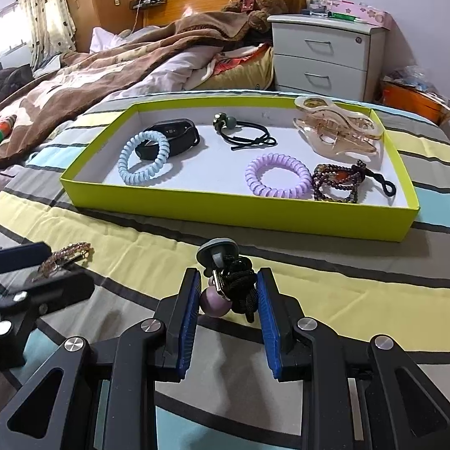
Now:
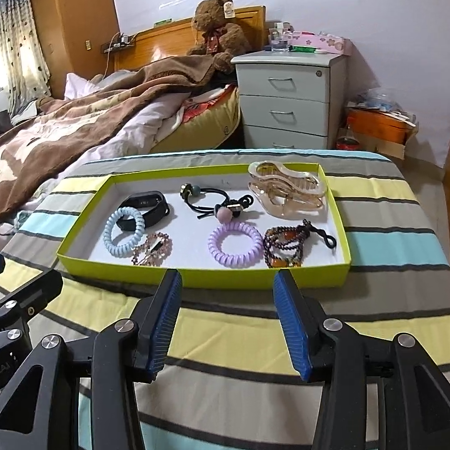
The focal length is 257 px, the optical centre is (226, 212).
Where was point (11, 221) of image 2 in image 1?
[23, 162]
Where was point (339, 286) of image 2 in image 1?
[399, 241]
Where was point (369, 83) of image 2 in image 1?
[407, 61]
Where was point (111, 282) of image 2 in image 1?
[122, 214]
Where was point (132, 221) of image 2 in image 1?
[155, 147]
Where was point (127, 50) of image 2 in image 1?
[157, 7]
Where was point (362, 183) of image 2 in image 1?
[413, 140]
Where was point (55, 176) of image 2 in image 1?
[74, 118]
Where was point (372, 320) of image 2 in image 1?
[434, 286]
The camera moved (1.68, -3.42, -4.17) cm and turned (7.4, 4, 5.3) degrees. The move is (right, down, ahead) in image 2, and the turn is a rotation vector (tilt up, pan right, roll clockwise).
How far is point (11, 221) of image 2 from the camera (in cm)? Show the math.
Match in image 1: (23, 162)
Lens distortion: too large to triangulate
Estimated depth ≈ 46.8 cm
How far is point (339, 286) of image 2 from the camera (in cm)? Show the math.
Match in image 1: (399, 241)
Lens distortion: too large to triangulate
Estimated depth ≈ 19.7 cm
